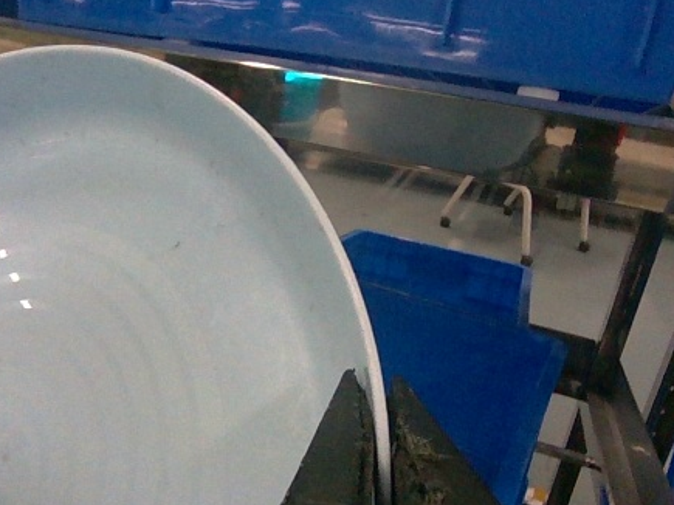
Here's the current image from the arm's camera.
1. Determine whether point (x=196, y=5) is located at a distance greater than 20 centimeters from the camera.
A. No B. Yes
B
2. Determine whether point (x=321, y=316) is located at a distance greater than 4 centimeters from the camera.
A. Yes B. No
A
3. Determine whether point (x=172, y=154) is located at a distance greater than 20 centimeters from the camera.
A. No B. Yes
A
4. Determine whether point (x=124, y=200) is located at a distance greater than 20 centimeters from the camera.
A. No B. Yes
A
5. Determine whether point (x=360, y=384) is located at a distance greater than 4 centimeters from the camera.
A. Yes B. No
A
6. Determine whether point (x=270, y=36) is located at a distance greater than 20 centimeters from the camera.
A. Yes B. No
A
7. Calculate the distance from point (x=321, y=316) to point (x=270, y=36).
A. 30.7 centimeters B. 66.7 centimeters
A
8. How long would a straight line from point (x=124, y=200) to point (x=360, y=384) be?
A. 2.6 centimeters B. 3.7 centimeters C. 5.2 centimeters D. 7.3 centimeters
D
